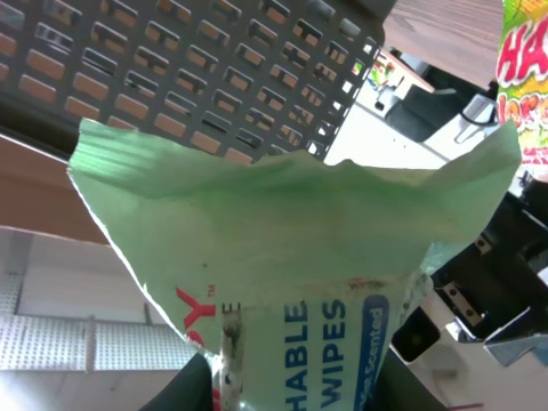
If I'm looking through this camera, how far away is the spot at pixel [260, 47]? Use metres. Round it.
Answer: 0.34 meters
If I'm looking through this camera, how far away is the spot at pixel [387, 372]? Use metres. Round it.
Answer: 0.07 meters
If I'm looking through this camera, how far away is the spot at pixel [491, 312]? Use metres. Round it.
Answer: 0.27 meters
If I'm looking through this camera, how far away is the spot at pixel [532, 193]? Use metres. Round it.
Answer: 0.36 meters
